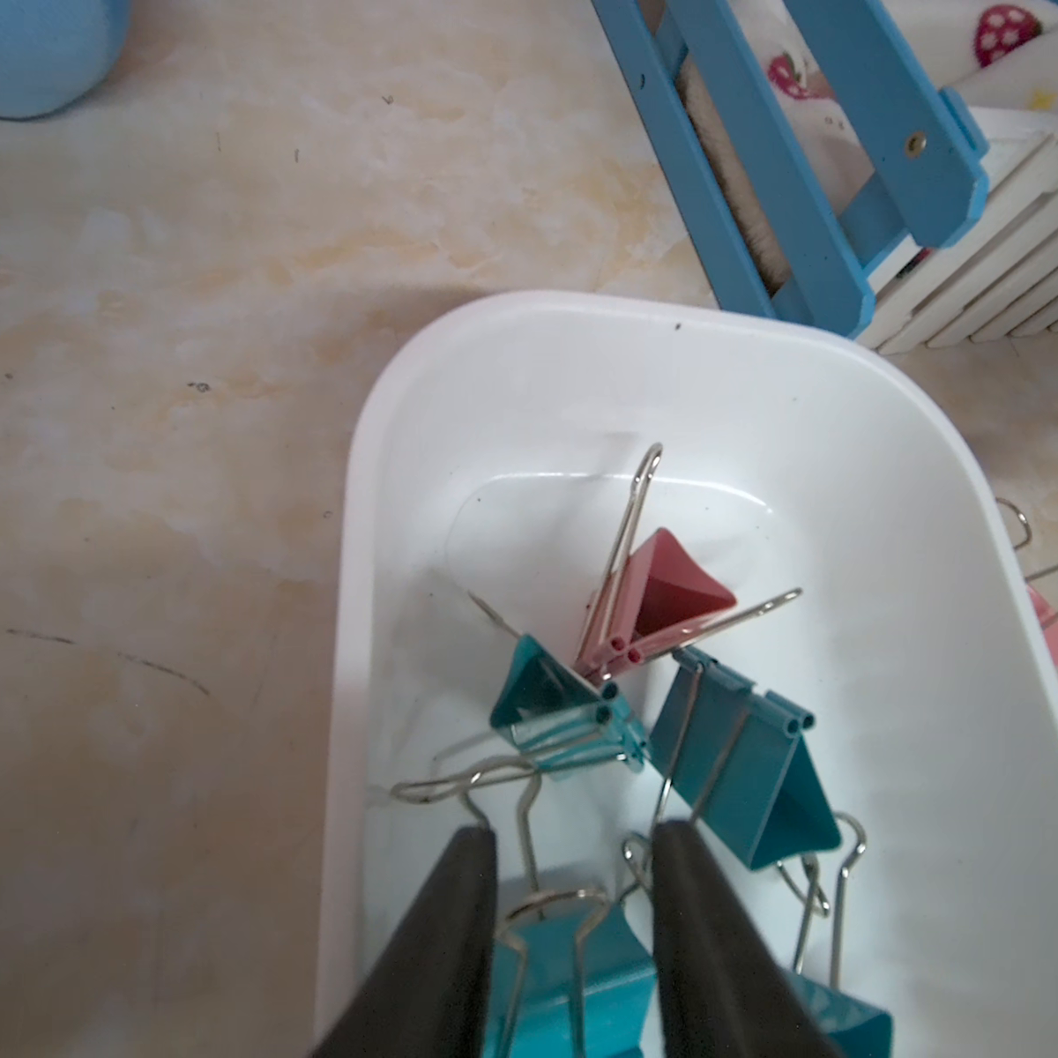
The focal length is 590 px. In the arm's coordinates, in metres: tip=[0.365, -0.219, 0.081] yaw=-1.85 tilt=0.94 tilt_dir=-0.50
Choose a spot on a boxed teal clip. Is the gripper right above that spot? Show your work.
Boxed teal clip: at (575, 979)
Where the gripper would land: (486, 843)
Error right in the picture ~ 0.015 m
Error up in the picture ~ -0.023 m
Picture right, in the arm's axes = (cos(yaw), sin(yaw)) = (cos(-1.85), sin(-1.85)) = (-0.276, -0.961)
Picture up, in the arm's axes = (-sin(yaw), cos(yaw)) = (0.961, -0.276)
Move = error right * picture right + error up * picture up = 0.015 * (-0.276, -0.961) + (-0.023) * (0.961, -0.276) = (-0.026, -0.008) m
New position = tip + move = (0.365, -0.219) + (-0.026, -0.008) = (0.339, -0.227) m
Length of the move = sqrt((-0.026)**2 + (-0.008)**2) = 0.027 m
Lined up (within 0.02 m)? 0.027 >= 0.02, so no
